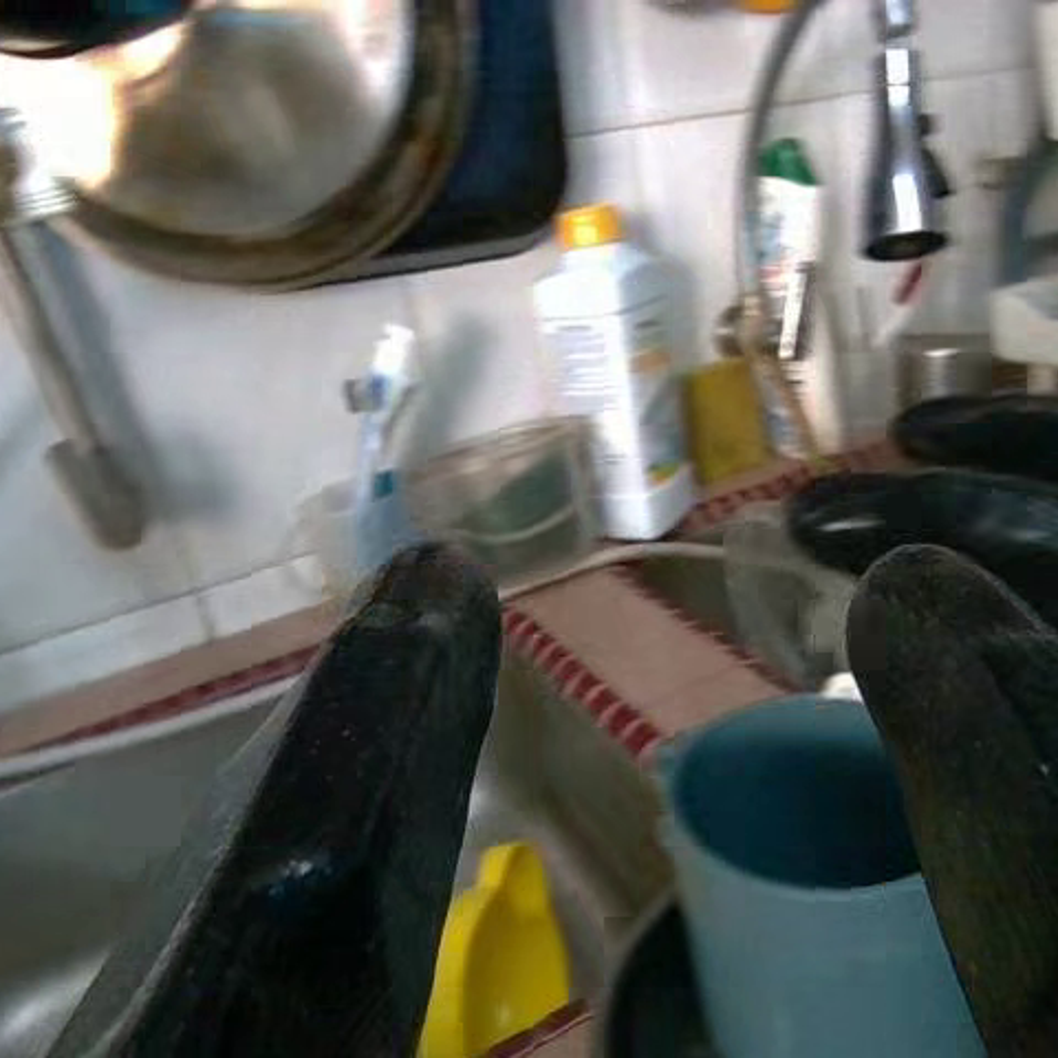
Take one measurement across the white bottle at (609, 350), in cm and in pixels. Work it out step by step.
Real size ≈ 22.3 cm
Opposite edges: (591, 208), (633, 538)
Size in pixels = √((633 - 591)² + (538 - 208)²) = 333 px
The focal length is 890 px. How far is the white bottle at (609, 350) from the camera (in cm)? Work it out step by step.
Depth = focal length · real size / size in pixels = 890 · 22.3 / 333 = 59.6 cm
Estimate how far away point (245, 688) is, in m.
0.533
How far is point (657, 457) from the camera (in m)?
0.616
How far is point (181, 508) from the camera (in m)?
0.568
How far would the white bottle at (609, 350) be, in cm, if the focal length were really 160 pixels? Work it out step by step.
Depth = focal length · real size / size in pixels = 160 · 22.3 / 333 = 10.7 cm
